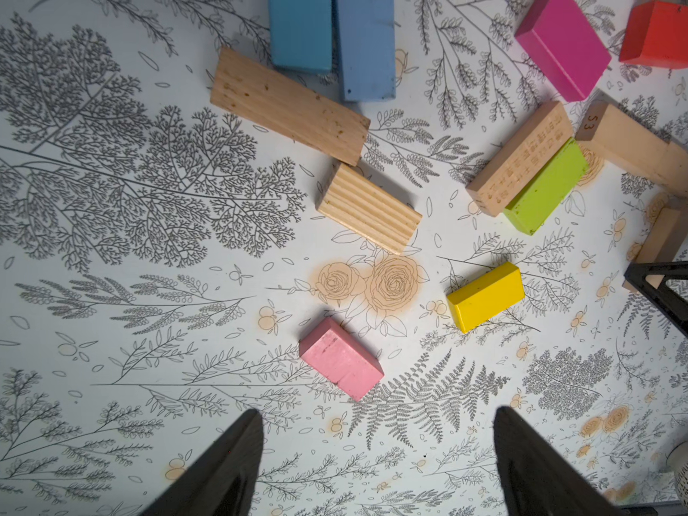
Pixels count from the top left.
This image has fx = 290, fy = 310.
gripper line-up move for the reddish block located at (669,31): Right: 7.6in, then up: 5.0in
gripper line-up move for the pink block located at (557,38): Right: 4.2in, then up: 4.7in
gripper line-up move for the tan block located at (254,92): Left: 2.2in, then up: 3.6in
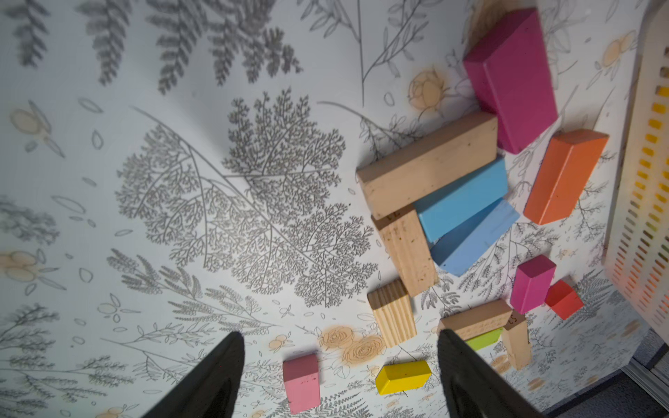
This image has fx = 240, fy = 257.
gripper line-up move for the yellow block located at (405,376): Right: 2.8in, then down: 6.8in
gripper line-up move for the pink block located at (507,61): Right: 3.0in, then up: 3.7in
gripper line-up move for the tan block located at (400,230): Right: 1.5in, then up: 0.5in
